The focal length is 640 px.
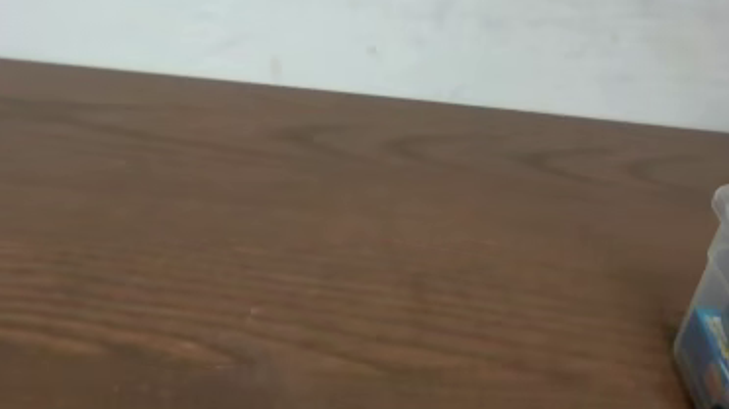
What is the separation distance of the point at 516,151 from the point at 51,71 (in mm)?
416

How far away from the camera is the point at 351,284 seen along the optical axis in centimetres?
37.4

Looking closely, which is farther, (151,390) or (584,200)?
(584,200)

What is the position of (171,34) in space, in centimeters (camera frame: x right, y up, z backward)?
(-17.3, 15.3, -57.7)

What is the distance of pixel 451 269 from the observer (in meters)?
0.397

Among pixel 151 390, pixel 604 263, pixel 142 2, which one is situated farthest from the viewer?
pixel 142 2

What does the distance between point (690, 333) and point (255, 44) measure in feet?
1.398

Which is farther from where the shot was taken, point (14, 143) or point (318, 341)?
point (14, 143)

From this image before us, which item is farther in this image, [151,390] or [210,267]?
[210,267]

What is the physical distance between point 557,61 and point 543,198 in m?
0.170

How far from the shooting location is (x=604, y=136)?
23.03 inches

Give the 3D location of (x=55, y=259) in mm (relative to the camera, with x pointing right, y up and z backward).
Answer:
(-176, -31, -365)

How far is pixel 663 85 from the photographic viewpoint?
595mm

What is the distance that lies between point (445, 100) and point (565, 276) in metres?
0.256

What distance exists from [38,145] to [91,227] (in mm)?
116

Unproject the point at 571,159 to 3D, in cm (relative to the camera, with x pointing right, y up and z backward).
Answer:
(17.7, 3.8, -53.9)

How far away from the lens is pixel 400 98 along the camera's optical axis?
0.603m

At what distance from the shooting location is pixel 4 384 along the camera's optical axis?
290 mm

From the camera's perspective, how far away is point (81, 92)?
1.784 feet

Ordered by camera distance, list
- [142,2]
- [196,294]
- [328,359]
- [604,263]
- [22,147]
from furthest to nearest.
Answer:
[142,2]
[22,147]
[604,263]
[196,294]
[328,359]

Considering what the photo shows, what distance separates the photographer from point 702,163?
560 mm

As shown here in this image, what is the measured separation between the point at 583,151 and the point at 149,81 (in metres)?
0.389

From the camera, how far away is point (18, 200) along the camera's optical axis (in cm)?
40.9
